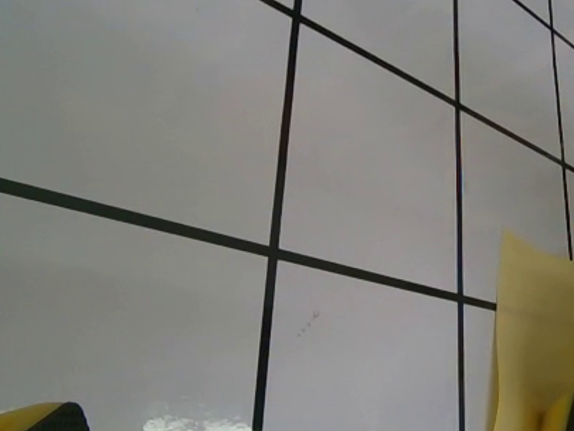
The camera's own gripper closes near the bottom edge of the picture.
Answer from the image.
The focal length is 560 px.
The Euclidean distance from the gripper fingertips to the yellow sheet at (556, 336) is 0.23 meters.
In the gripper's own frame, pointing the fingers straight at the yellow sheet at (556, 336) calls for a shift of 0.11 meters to the right and 0.11 meters down.
